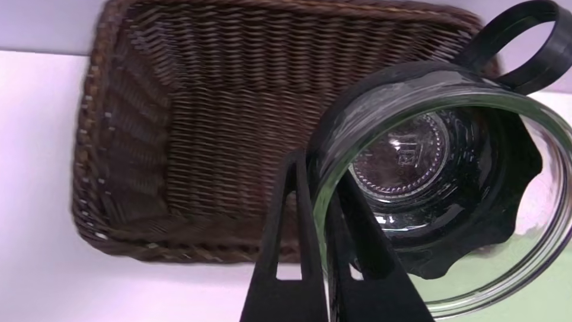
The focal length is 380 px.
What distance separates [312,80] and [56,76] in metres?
0.25

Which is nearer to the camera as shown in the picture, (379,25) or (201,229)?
(201,229)

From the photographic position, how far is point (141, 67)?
1.017 feet

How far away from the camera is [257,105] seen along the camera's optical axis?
37.1 centimetres

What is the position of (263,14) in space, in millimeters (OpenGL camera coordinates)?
(-17, 113, -299)

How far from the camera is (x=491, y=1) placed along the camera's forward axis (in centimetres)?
30.0

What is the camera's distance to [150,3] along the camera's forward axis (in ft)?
0.94

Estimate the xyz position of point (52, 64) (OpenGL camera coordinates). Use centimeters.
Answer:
(-23.2, 9.6, -37.7)

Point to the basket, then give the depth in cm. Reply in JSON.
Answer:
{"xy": [187, 124], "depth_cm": 35.6}

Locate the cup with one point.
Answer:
(447, 190)

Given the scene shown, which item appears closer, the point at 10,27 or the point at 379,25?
the point at 379,25

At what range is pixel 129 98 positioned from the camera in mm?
293

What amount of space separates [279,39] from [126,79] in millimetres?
126

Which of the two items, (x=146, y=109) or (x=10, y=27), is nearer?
(x=146, y=109)

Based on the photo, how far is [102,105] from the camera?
0.26 m

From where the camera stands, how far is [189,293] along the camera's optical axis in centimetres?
31.4

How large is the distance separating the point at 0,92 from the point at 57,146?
84 millimetres

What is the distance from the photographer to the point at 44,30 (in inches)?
13.70
